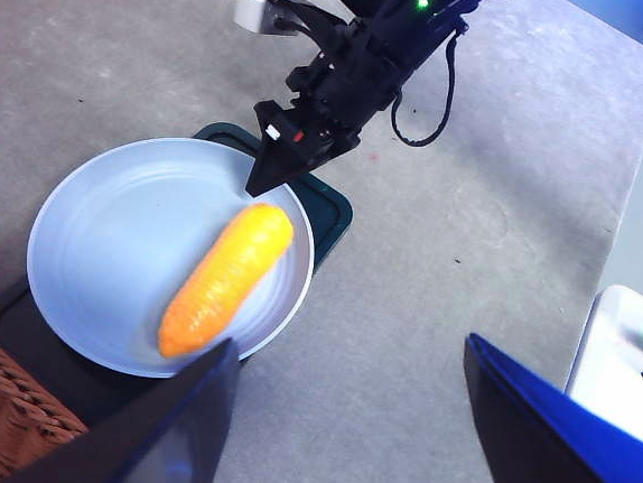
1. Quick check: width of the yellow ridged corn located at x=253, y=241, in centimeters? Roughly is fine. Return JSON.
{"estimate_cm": 4}
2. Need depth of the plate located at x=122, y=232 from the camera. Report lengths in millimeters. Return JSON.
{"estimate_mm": 409}
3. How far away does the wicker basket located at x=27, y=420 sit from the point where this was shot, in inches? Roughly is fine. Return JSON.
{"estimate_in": 11}
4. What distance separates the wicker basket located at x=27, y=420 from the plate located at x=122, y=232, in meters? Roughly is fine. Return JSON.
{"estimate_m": 0.17}
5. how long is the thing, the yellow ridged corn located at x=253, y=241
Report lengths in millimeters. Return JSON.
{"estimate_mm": 139}
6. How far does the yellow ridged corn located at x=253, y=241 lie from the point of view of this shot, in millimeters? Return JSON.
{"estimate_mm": 389}
